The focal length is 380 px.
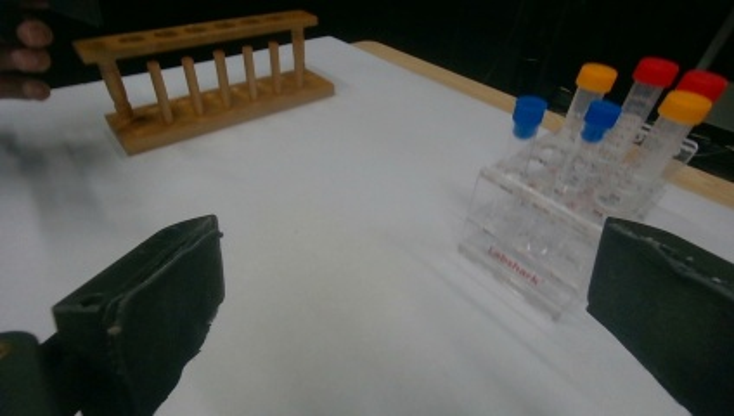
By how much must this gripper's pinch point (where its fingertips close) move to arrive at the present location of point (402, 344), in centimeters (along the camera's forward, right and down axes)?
(10.5, 1.2, 7.2)

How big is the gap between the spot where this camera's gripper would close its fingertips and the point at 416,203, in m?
0.206

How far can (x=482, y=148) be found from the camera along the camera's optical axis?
1.280 ft

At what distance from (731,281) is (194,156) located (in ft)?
1.219

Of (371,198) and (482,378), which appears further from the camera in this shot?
(371,198)

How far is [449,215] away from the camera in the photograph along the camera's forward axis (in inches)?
12.05

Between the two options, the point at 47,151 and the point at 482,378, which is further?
the point at 47,151

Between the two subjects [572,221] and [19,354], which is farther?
[572,221]

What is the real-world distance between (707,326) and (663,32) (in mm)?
2154

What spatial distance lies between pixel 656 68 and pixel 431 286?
7.57 inches

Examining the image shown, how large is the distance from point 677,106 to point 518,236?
110mm

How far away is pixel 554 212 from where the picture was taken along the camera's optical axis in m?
0.205

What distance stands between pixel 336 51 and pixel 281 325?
0.494 metres

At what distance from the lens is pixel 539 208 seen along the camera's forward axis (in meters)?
0.212

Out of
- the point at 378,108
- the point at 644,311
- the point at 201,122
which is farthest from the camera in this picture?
the point at 378,108

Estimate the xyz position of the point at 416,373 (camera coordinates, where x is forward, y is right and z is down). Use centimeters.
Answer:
(20.4, 2.7, 9.0)

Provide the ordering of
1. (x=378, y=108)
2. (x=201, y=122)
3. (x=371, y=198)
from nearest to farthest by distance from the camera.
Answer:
(x=371, y=198) < (x=201, y=122) < (x=378, y=108)

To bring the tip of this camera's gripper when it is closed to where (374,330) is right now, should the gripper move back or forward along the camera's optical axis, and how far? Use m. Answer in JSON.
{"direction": "forward", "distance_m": 0.110}

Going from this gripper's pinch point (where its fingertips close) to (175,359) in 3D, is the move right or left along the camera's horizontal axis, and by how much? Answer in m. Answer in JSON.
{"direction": "left", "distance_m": 0.043}

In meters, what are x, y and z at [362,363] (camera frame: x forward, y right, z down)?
(0.207, -0.002, 0.086)

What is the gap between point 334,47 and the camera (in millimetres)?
614

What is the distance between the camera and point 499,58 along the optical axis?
146.2 cm

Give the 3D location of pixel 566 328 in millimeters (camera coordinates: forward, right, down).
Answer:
(230, 123, 74)

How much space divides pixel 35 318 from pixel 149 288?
0.229 m

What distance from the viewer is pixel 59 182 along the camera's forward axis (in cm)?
31.5

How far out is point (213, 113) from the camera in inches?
15.33

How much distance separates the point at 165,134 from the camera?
1.174ft
